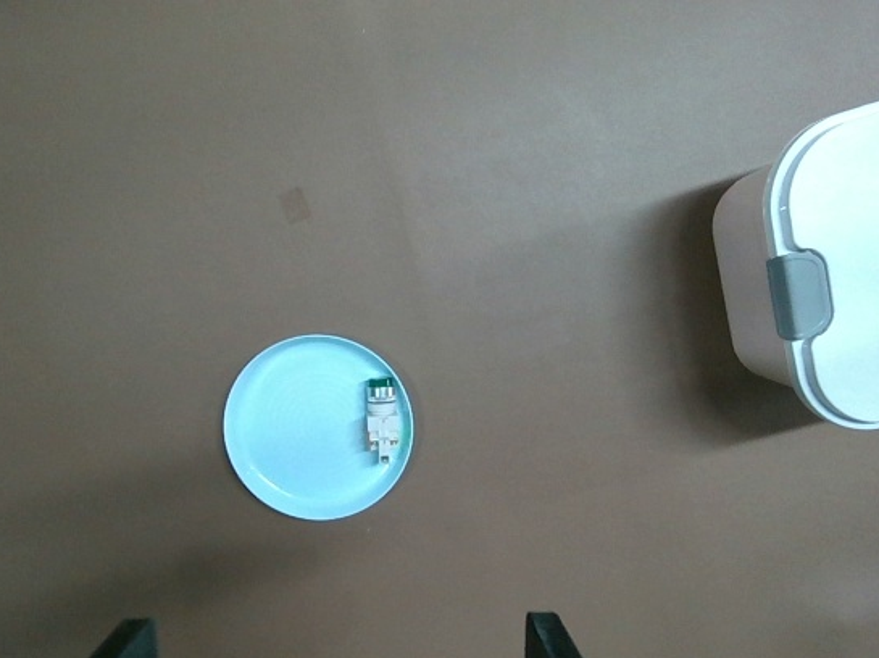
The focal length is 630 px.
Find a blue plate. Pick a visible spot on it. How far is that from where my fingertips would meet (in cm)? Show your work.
Where the fingertips would meet: at (345, 629), depth ≈ 16.4 cm
Blue plate: at (302, 455), depth ≈ 62.7 cm
Ahead = object depth − fingertip depth = 62.7 − 16.4 = 46.3 cm
Right of the fingertips ≈ -7.2 cm
Down from the fingertips ≈ 0.0 cm
Distance = √(ahead² + right² + down²) = √(46.3² + (-7.2)² + 0.0²) = 46.9 cm
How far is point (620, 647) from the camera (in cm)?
66.4
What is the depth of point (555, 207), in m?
0.595
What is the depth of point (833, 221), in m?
0.447
